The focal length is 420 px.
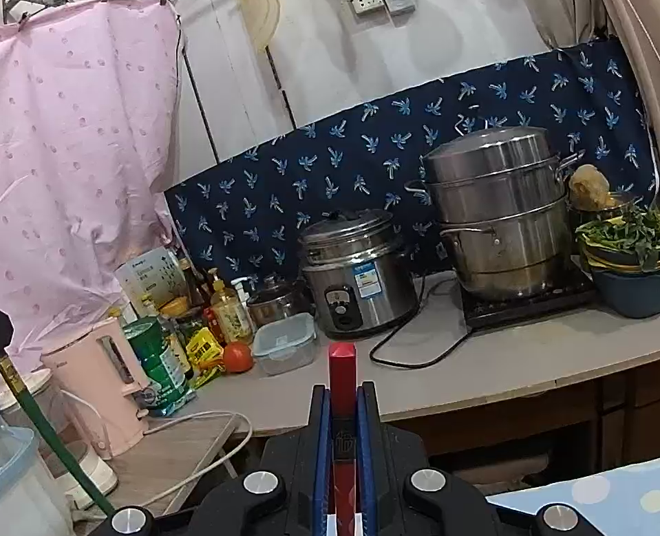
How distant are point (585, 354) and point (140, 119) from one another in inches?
50.97

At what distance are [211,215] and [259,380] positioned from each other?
0.612 meters

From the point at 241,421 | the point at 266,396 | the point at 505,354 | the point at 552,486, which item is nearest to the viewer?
the point at 552,486

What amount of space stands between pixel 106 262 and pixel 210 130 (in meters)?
0.551

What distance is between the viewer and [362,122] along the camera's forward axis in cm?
110.9

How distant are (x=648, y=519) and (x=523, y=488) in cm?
81.0

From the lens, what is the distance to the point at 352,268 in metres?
0.931

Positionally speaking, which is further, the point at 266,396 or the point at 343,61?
the point at 343,61

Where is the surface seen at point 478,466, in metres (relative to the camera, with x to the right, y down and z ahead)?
(0.403, 0.537, 1.020)

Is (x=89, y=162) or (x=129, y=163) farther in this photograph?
(x=129, y=163)

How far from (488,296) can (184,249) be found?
983 mm

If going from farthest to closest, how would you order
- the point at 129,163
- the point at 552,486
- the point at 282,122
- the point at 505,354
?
the point at 282,122 → the point at 129,163 → the point at 505,354 → the point at 552,486

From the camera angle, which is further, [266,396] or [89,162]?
[89,162]

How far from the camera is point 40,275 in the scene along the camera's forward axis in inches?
31.48

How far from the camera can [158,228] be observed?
1300 mm

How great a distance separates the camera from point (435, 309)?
1005 mm

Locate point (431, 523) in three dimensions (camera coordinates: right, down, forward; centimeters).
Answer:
(1.8, 4.5, 6.5)

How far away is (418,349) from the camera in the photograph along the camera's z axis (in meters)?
0.837

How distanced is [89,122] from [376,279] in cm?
88.6

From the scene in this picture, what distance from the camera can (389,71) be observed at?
1161mm

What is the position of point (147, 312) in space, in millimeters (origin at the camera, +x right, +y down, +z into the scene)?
(-465, 109, 1014)

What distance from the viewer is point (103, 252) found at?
107.5 cm

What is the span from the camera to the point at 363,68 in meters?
1.175
